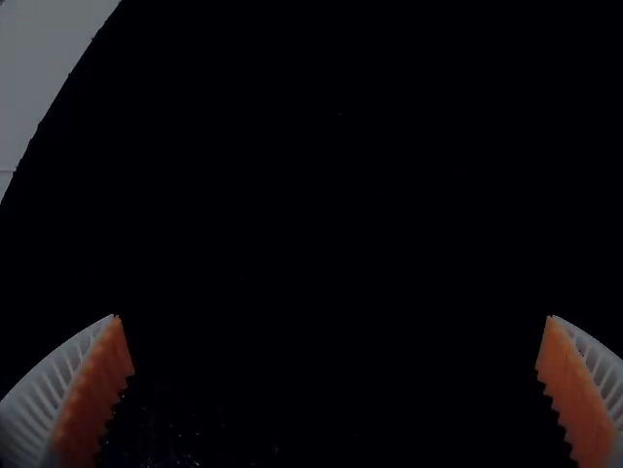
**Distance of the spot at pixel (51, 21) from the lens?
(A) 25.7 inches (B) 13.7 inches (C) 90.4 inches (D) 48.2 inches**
B

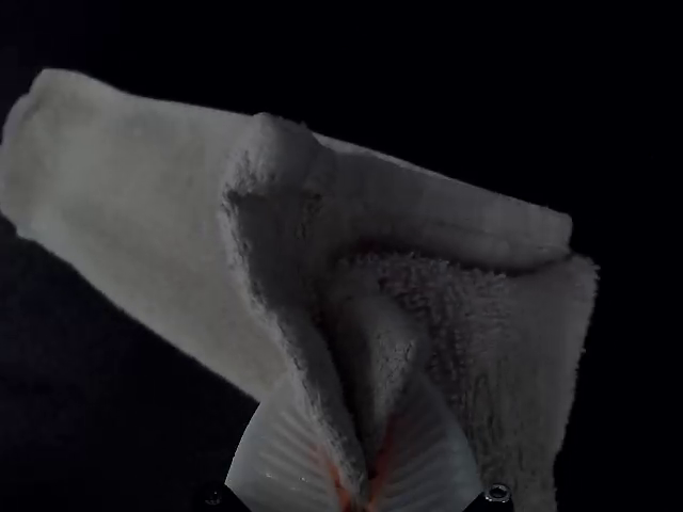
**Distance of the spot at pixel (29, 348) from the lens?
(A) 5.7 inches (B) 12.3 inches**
B

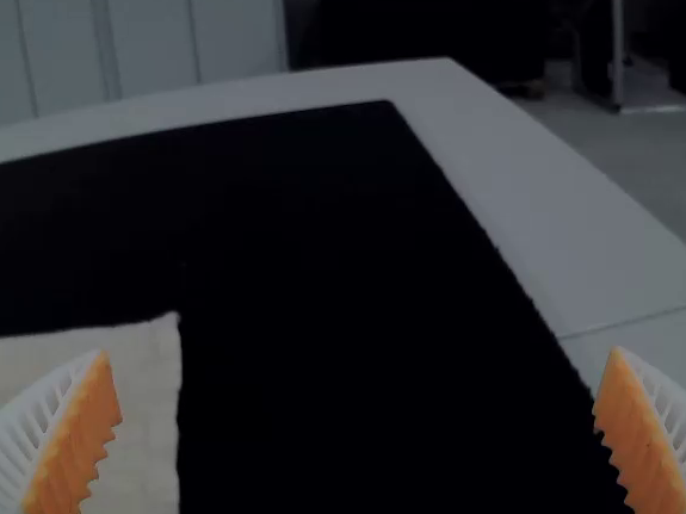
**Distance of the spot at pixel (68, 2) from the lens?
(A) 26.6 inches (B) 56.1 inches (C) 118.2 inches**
C

